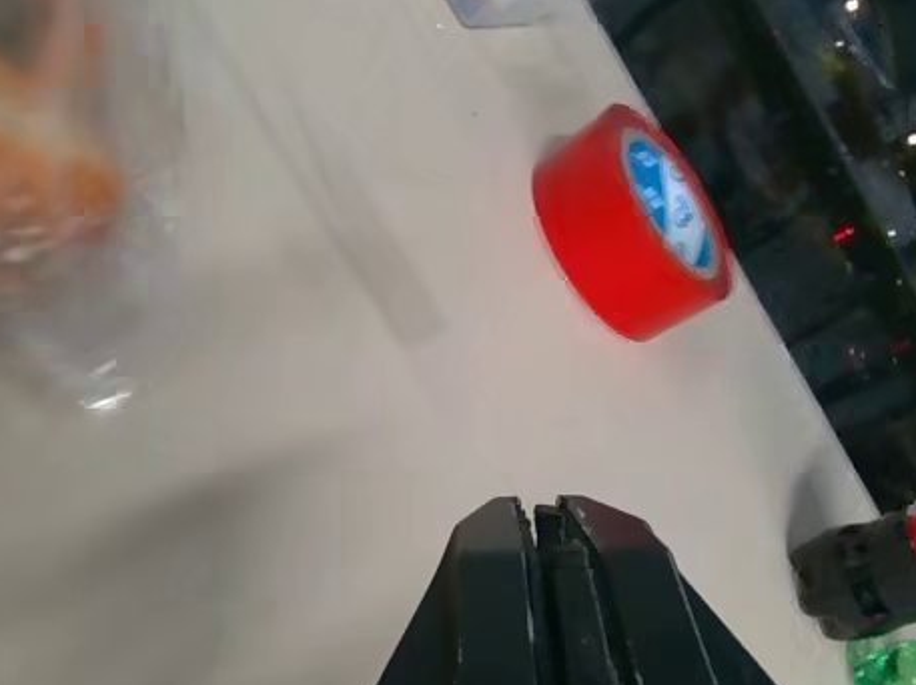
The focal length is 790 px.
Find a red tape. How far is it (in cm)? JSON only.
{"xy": [630, 221], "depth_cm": 35.5}
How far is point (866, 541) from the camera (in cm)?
40.2
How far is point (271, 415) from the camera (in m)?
0.19
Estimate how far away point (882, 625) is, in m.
0.41
